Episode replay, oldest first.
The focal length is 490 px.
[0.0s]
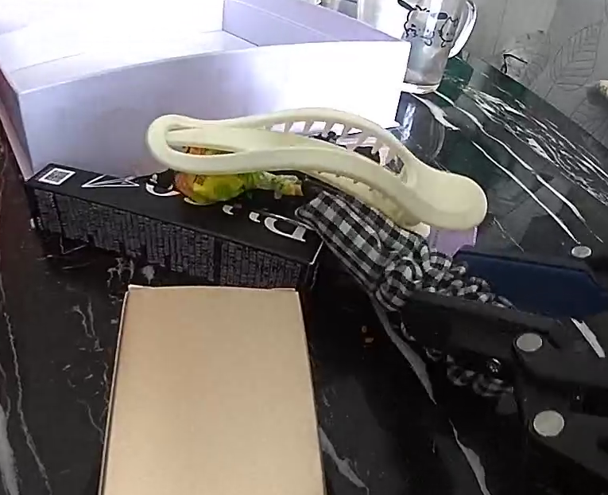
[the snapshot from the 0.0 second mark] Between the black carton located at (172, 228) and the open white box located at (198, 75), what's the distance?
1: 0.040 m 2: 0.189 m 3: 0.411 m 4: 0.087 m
4
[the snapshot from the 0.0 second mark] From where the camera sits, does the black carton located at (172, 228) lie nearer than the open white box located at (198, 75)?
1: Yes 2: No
1
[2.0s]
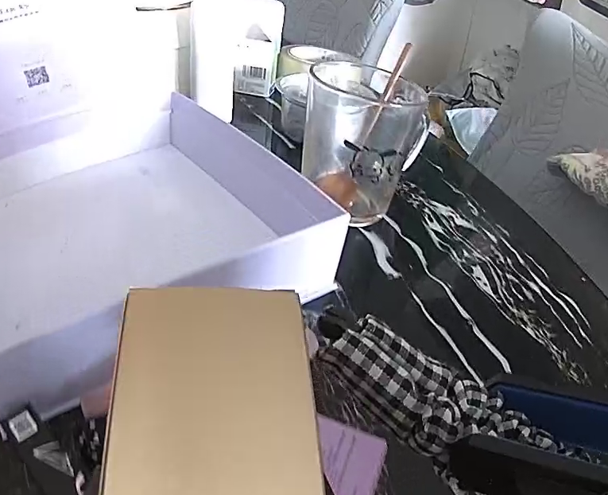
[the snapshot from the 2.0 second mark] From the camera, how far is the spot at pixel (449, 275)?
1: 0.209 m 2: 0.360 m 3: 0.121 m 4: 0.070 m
2
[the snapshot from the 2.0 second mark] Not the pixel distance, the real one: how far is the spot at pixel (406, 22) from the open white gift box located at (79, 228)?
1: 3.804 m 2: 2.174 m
2
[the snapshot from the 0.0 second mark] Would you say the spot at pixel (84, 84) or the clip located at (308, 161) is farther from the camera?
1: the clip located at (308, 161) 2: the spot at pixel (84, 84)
2
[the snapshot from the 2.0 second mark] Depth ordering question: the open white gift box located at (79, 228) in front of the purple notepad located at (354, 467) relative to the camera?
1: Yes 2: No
2
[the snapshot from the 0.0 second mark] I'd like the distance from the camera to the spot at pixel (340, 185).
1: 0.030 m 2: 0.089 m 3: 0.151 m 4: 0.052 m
3
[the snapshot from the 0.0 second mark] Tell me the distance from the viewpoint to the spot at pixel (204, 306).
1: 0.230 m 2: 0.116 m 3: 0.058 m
2
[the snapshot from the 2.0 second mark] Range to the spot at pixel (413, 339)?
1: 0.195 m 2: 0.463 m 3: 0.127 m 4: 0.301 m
4
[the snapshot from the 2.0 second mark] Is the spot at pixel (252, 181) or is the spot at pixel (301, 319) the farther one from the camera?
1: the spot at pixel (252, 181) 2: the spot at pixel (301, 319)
1
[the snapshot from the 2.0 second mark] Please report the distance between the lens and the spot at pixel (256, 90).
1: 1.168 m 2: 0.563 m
2
